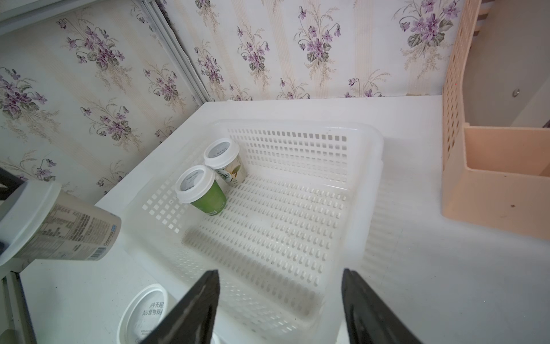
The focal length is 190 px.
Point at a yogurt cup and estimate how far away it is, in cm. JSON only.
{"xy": [222, 159], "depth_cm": 37.0}
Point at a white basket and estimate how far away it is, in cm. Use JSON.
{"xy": [287, 233], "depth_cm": 31.1}
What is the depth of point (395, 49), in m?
0.434
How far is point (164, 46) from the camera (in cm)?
70.0
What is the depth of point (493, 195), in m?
0.198
